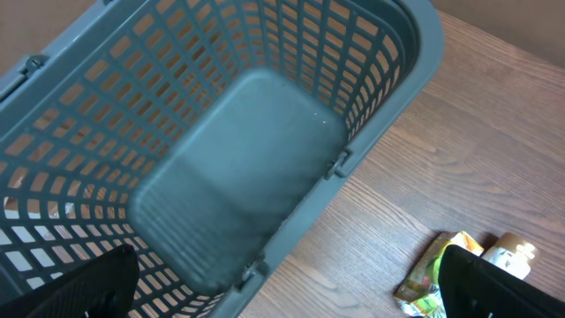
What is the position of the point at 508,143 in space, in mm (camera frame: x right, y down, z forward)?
(380, -28, 479)

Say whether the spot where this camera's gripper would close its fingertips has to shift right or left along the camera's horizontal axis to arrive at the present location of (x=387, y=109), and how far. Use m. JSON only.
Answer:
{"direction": "right", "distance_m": 0.073}

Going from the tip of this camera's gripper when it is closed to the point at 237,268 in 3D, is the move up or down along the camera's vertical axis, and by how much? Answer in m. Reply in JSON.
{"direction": "down", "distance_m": 0.135}

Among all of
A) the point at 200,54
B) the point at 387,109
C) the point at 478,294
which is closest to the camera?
the point at 478,294

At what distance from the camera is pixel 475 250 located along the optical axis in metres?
0.397

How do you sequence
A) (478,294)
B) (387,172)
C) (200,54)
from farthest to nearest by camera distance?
(387,172), (200,54), (478,294)

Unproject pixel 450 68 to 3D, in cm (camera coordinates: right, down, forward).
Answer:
(30.8, -16.9, 52.3)

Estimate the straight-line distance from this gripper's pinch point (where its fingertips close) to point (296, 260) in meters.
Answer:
0.390

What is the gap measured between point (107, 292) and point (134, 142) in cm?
38.6

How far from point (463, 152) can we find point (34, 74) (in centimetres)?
58.0

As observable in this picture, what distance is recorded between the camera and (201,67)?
1.416 ft

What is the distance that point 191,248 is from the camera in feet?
1.507

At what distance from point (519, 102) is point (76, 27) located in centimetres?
65.0

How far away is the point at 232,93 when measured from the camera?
1.711 ft

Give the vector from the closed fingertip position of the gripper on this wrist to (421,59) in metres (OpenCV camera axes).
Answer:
(0.102, -0.107, 0.113)

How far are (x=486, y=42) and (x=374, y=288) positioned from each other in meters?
0.488

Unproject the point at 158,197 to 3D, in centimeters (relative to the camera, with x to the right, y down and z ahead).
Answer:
(-21.2, 6.3, 48.5)

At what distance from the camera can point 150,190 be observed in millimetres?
489

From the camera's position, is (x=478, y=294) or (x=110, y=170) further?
(x=110, y=170)

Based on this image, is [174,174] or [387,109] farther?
[174,174]

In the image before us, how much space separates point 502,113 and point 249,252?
0.491 metres

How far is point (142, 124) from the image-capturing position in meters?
0.410

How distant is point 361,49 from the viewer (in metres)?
0.300

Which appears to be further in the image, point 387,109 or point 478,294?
point 387,109

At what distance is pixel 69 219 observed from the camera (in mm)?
357

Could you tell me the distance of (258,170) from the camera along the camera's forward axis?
48.3 centimetres

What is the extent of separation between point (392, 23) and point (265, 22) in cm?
21.9
